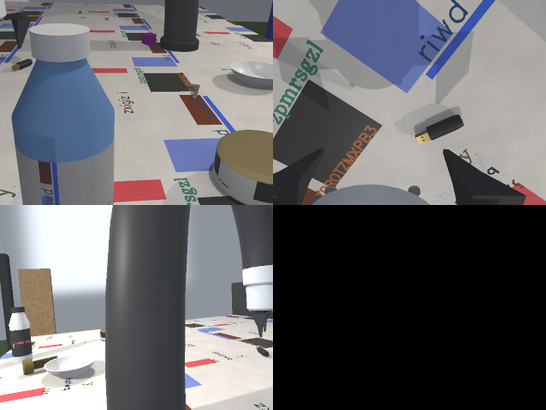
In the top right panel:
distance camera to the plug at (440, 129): 161 mm
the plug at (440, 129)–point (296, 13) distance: 144 mm
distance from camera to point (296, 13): 129 mm
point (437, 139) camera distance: 178 mm
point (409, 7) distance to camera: 137 mm
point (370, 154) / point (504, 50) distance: 150 mm
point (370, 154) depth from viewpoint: 175 mm
